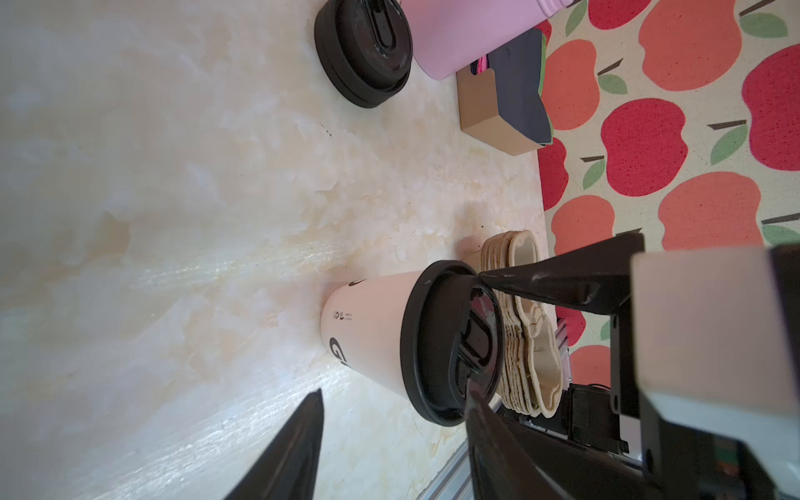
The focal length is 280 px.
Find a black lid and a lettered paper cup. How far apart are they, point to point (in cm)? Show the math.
Black lid: pixel (451, 336), depth ≈ 13.9 cm
Lettered paper cup: pixel (412, 328), depth ≈ 14.4 cm
Difference across the image ≈ 1.9 cm
Depth difference = 14.4 − 13.9 = 0.5 cm
Distance = √(difference across the image² + depth difference²) = √(1.9² + 0.5²) = 2.0 cm
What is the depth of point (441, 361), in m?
0.14
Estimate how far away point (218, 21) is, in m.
0.19
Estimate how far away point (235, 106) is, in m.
0.19
